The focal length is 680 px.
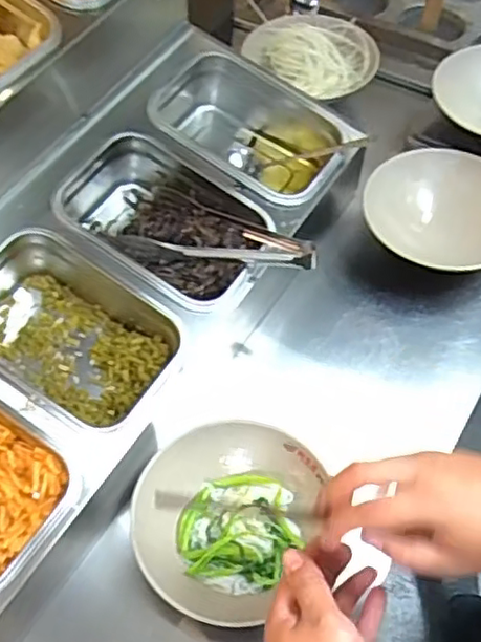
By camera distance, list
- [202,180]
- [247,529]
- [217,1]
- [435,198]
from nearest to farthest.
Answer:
[247,529], [202,180], [435,198], [217,1]

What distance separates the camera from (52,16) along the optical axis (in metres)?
0.781

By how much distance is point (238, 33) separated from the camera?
1.311 metres

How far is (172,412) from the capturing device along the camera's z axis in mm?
1076

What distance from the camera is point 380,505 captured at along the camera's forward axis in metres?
0.450

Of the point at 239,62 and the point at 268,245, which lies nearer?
the point at 268,245

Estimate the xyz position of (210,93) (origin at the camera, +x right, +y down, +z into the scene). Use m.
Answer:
(-0.045, -0.324, 1.003)

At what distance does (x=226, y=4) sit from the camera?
119.6 cm

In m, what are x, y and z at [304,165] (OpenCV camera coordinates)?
(0.088, -0.214, 0.968)

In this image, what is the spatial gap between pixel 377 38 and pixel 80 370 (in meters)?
0.864

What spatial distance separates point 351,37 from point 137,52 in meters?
0.433

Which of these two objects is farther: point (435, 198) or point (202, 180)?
point (435, 198)

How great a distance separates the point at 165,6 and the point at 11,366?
51.7cm

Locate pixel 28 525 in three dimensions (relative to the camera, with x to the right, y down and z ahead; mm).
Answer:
(-200, 193, 616)

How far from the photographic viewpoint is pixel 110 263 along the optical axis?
29.56 inches

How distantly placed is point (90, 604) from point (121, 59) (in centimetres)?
73.0

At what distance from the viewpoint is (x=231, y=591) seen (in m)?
0.660

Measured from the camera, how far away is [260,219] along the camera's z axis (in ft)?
2.812

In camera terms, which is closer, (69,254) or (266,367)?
(69,254)

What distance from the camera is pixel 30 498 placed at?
641mm

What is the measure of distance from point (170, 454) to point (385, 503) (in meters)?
0.318

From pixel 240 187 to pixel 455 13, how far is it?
35.12 inches

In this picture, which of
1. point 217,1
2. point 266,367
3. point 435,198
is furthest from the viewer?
point 217,1
